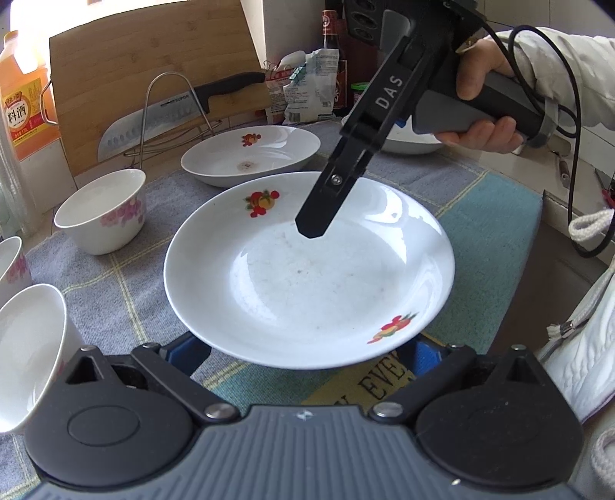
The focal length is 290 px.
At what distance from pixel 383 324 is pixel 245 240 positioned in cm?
11.7

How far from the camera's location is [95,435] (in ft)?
0.13

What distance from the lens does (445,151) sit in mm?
423

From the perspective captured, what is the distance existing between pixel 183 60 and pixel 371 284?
1.466 feet

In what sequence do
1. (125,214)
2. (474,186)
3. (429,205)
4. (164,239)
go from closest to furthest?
(125,214)
(164,239)
(429,205)
(474,186)

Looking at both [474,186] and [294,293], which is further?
[474,186]

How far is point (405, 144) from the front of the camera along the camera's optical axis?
0.36m

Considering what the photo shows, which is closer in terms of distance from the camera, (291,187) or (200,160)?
(291,187)

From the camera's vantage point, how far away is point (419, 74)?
112mm

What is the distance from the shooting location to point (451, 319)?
0.18m

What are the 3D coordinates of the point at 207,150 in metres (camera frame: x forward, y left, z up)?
(0.378, 0.140, 0.156)

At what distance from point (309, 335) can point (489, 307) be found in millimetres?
145

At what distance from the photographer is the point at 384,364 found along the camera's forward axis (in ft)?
0.53

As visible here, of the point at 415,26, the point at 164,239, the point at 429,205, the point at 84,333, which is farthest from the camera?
the point at 429,205

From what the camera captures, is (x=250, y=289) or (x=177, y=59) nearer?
(x=250, y=289)

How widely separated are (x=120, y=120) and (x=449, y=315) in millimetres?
456

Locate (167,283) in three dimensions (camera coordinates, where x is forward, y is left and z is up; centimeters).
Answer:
(14.0, 7.3, -1.3)

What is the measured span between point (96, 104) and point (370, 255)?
0.42 metres

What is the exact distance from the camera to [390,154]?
1.319 ft

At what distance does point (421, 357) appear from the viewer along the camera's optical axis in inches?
4.20

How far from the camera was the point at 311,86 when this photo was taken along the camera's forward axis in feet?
1.61

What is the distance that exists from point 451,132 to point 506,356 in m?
0.16

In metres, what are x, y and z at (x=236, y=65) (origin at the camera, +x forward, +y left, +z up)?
(0.406, 0.118, 0.334)
